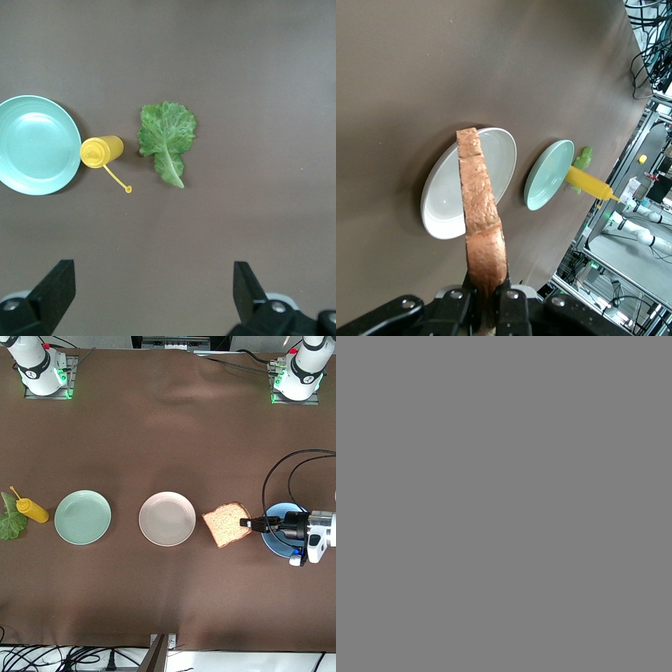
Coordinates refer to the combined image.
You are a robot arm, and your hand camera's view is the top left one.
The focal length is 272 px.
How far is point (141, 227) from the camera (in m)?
0.584
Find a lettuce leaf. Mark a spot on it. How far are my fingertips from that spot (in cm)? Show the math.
Where the fingertips would meet: pixel (156, 267), depth ≈ 16.4 cm
Lettuce leaf: pixel (167, 138), depth ≈ 53.0 cm
Ahead = object depth − fingertip depth = 53.0 − 16.4 = 36.6 cm
Right of the fingertips ≈ -0.3 cm
Down from the fingertips ≈ -12.0 cm
Straight-line distance = √(ahead² + right² + down²) = √(36.6² + (-0.3)² + (-12.0)²) = 38.5 cm
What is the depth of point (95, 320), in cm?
62.3
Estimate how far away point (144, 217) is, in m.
0.581
